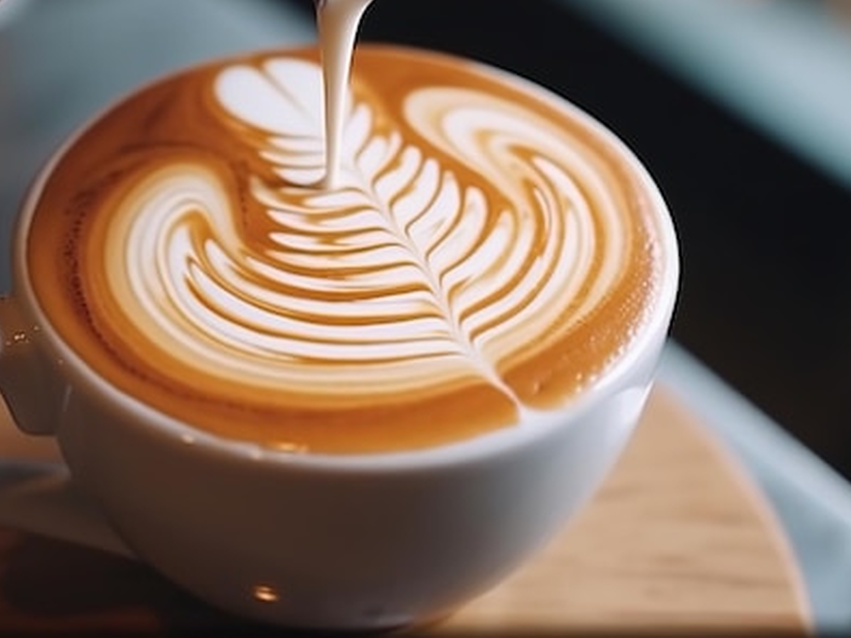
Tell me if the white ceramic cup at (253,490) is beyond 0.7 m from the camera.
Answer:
No.
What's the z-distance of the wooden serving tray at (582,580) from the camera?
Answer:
About 0.438 m.
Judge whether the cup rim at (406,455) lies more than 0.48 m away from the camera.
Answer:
No.
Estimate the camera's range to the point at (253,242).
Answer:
About 0.410 m.
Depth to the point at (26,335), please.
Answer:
About 0.397 m.
